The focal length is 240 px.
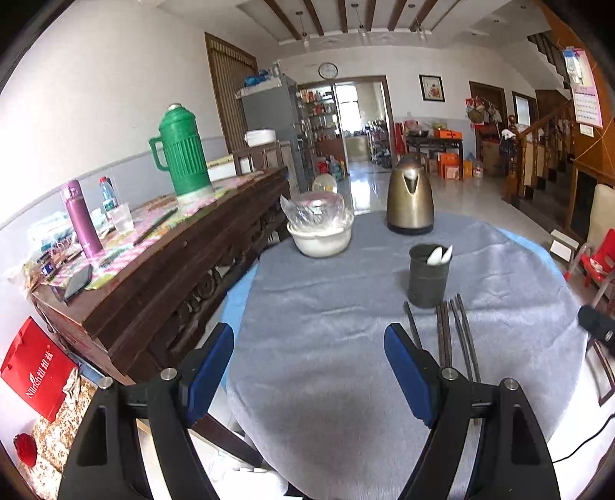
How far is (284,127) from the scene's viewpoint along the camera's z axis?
256.6cm

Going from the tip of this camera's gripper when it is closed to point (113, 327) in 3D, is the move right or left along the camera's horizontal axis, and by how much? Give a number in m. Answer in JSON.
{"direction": "left", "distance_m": 0.280}

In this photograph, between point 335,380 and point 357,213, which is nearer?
point 335,380

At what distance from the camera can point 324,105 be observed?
3.810m

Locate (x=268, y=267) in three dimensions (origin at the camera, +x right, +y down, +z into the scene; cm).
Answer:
(-10.1, 1.0, 62.1)

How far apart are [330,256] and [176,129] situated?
589 mm

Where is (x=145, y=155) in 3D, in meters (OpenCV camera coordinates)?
(-1.111, -0.746, 1.216)

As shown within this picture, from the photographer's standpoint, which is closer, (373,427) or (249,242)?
(373,427)

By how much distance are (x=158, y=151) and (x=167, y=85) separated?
662 millimetres

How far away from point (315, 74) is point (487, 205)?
373.4cm

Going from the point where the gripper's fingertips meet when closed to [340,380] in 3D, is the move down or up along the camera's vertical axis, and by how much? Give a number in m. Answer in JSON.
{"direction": "down", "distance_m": 0.134}

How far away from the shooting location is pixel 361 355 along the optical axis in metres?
0.343

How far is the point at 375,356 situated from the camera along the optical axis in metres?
0.335

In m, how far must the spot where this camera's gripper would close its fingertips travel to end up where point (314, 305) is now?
0.337

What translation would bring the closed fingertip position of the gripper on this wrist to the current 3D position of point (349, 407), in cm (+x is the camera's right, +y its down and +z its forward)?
(5.7, 15.8, 14.1)

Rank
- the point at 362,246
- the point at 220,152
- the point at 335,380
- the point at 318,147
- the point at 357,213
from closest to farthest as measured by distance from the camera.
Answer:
the point at 335,380 → the point at 362,246 → the point at 220,152 → the point at 357,213 → the point at 318,147

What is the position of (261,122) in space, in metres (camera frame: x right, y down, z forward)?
(-0.570, -1.787, 2.569)

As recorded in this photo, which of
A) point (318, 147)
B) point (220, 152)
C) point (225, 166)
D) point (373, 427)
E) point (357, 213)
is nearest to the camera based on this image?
point (373, 427)

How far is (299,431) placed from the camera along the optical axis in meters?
0.252

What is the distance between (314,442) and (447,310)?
32.0 cm

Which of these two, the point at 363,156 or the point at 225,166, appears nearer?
the point at 225,166

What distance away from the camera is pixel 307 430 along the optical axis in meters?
0.251

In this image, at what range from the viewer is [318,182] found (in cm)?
258.6

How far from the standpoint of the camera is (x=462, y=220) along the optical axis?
0.676 metres

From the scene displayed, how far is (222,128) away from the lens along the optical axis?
2.159m

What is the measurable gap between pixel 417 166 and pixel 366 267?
33.2 cm

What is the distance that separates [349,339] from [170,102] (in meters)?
2.119
